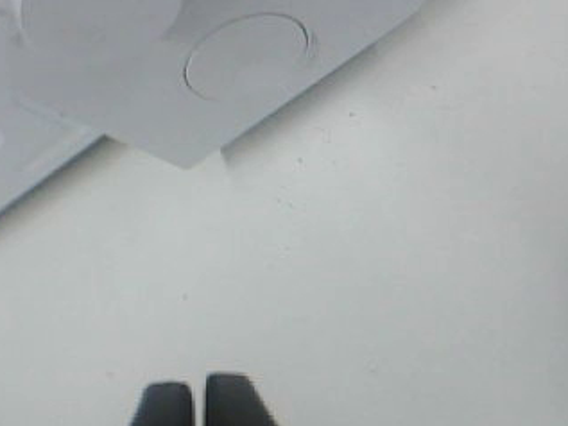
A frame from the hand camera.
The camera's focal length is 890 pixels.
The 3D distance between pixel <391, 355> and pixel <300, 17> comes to 95 mm.
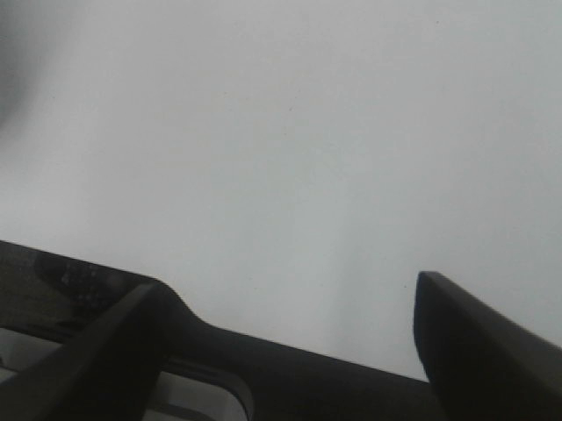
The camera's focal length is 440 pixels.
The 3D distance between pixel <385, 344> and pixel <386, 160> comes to 149 mm.
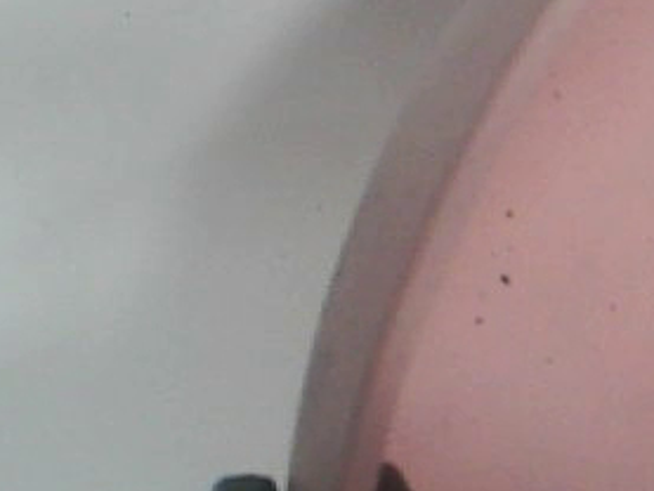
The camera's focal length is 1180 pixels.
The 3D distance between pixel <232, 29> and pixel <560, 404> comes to 109 mm.
